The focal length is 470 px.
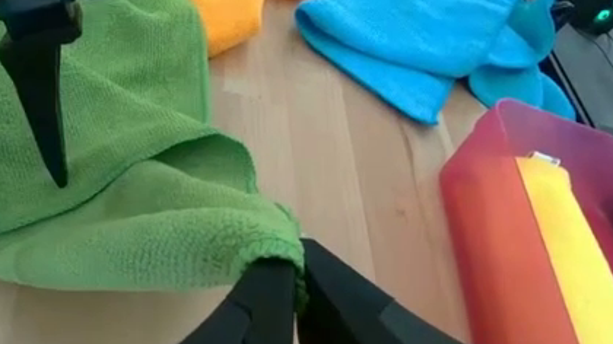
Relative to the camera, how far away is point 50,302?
0.618 feet

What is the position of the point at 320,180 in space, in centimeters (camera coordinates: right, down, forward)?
(0.8, 0.5, 30.1)

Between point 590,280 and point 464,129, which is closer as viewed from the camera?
point 590,280

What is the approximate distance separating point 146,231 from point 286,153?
17.8cm

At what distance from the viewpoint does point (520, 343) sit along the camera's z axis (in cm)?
25.2

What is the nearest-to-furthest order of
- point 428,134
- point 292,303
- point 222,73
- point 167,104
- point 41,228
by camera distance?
point 292,303
point 41,228
point 167,104
point 222,73
point 428,134

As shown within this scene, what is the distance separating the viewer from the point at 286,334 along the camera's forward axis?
0.063 m

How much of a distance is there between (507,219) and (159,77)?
0.214 meters

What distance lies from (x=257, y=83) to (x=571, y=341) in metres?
0.230

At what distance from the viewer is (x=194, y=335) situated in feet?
0.203

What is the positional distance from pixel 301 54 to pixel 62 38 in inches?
8.86

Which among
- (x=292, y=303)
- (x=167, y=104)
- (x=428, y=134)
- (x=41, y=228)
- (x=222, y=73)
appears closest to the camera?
(x=292, y=303)

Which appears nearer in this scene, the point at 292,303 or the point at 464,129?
the point at 292,303

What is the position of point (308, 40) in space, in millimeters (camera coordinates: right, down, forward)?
(0, -103, 374)

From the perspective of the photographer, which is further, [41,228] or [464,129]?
[464,129]

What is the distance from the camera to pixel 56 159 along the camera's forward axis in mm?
195

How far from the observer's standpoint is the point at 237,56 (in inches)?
13.21

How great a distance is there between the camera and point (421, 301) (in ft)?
0.921

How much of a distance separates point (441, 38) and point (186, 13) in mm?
232

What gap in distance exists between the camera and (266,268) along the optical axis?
8.7 cm

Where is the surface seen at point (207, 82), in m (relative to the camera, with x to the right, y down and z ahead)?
(-0.061, -0.055, 0.287)

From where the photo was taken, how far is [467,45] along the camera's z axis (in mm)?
425

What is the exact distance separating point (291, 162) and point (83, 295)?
0.483 ft
